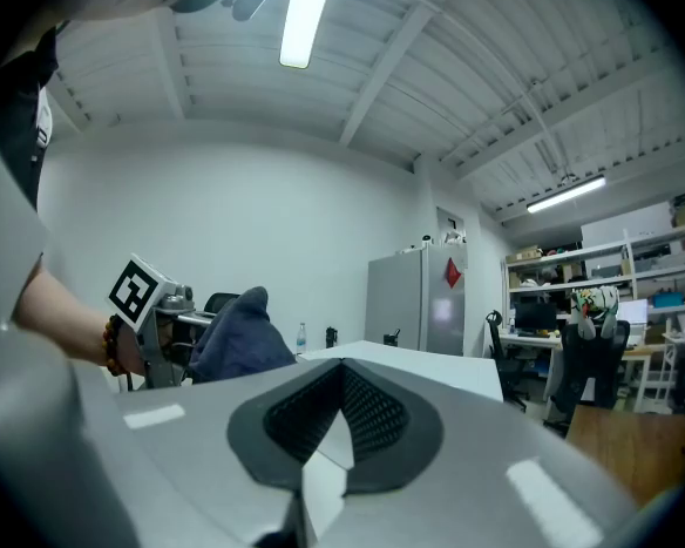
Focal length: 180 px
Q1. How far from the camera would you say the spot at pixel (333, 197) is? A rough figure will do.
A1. about 1.5 m

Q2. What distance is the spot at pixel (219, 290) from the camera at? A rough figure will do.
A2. about 1.1 m

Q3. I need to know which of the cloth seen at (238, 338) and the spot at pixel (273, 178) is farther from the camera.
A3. the spot at pixel (273, 178)

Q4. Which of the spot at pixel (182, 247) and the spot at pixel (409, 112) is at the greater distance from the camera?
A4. the spot at pixel (409, 112)

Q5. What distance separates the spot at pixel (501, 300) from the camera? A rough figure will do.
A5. about 2.3 m

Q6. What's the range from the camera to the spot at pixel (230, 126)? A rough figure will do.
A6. about 1.2 m

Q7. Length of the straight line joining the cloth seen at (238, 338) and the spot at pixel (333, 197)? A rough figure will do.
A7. about 1.5 m

